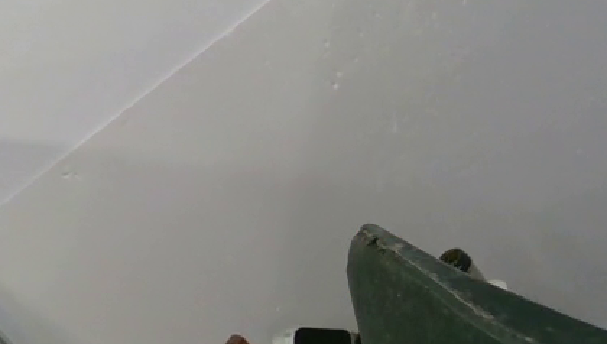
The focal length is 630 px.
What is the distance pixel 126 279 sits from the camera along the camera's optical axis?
911mm

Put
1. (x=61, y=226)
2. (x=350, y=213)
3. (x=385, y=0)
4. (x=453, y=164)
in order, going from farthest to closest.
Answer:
1. (x=61, y=226)
2. (x=350, y=213)
3. (x=453, y=164)
4. (x=385, y=0)

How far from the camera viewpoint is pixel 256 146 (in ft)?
2.553

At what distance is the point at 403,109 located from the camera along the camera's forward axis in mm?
730

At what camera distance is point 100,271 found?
91.2 centimetres

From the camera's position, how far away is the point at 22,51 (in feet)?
2.499

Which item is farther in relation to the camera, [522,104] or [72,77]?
[72,77]

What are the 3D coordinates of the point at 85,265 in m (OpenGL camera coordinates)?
(-0.329, -0.143, -0.910)

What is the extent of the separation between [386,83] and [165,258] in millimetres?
396

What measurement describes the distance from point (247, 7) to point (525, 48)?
287mm

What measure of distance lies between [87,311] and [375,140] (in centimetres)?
53.4

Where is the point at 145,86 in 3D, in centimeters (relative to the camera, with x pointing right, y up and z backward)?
(-19.7, 10.8, -76.0)

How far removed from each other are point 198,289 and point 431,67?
1.456 feet

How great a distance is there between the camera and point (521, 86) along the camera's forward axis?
2.295 ft

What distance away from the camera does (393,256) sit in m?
0.126

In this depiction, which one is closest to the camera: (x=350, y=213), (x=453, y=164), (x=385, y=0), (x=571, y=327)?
(x=571, y=327)

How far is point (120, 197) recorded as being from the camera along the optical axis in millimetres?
843

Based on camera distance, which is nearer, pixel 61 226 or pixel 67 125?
pixel 67 125

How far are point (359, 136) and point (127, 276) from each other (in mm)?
410

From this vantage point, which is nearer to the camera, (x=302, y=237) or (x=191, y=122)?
(x=191, y=122)

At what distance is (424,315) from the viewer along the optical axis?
0.111 metres

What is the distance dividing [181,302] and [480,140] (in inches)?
18.44

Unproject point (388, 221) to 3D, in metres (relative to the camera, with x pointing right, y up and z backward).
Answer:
(0.099, -0.061, -0.805)
